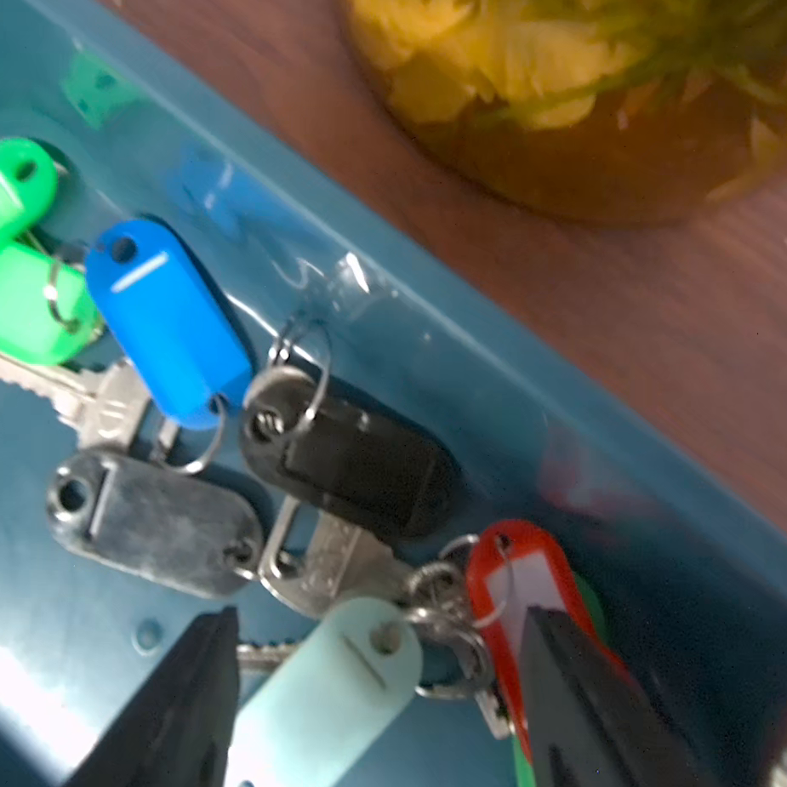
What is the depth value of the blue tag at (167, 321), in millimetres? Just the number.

124

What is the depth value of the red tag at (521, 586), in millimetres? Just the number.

113

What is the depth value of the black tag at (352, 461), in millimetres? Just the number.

124

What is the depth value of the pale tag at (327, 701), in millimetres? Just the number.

116

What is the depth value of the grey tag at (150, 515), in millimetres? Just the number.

123

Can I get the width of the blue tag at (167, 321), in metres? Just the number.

0.023

